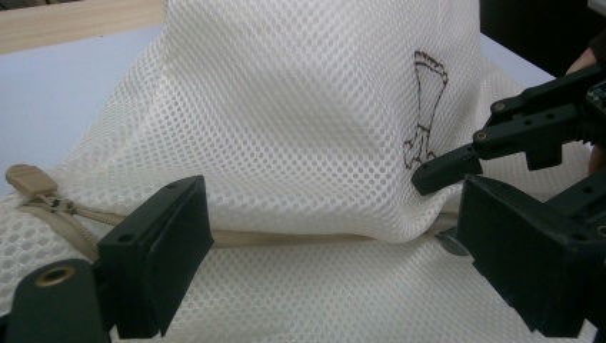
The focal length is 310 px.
1. How far back from the lens is the spot at (356, 205)? In centimetres, please. Answer in JSON.
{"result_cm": 13.2}
2. How far back from the lens is the spot at (543, 122)? In centimetres, please. Answer in JSON.
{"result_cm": 16.5}
3. How far back from the lens is the spot at (368, 153)? In centimetres, please. Answer in JSON.
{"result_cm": 14.3}
4. How far back from the lens is the spot at (393, 252)? In centimetres, please. Answer in JSON.
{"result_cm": 18.5}
5. How far back from the lens is the spot at (330, 210)? In centimetres, please. Answer in JSON.
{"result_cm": 12.4}
6. How far back from the lens is the spot at (237, 319)? In centimetres, please. Answer in JSON.
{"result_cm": 15.0}
